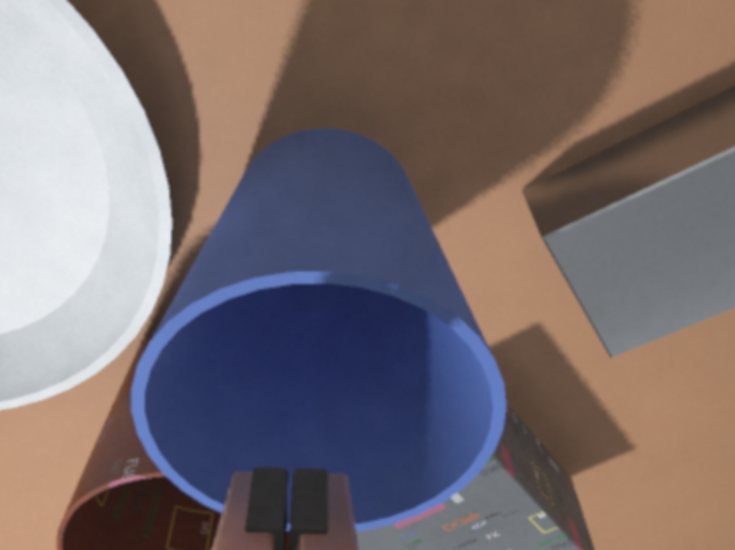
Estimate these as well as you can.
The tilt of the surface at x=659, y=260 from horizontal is 0 degrees.
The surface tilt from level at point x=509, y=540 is 0 degrees.
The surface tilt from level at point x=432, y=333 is 82 degrees.
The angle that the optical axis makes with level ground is 53 degrees.
